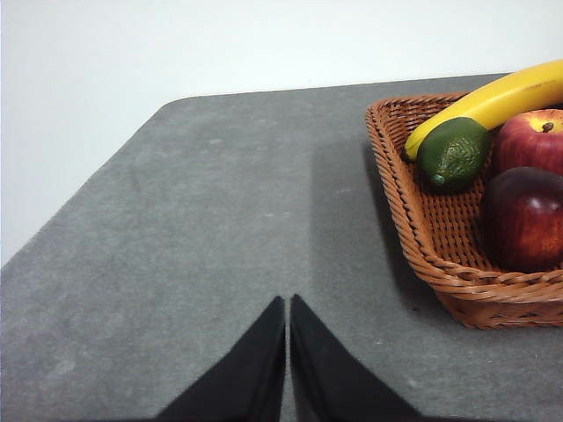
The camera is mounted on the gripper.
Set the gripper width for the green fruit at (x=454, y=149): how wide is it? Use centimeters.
Approx. 7 cm.
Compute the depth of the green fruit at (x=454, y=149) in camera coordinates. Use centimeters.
Approx. 33 cm.
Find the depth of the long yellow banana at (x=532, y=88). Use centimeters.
Approx. 37 cm.
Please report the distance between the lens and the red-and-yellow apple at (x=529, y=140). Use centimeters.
Approx. 30 cm.
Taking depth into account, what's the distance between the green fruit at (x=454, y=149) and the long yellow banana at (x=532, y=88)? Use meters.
Approx. 0.11 m.
